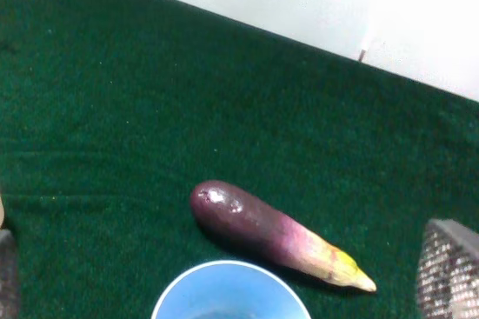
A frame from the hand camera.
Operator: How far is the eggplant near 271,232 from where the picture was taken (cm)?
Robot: 44.6cm
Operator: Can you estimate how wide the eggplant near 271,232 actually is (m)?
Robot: 0.041m
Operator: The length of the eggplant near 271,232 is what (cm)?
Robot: 17.5cm
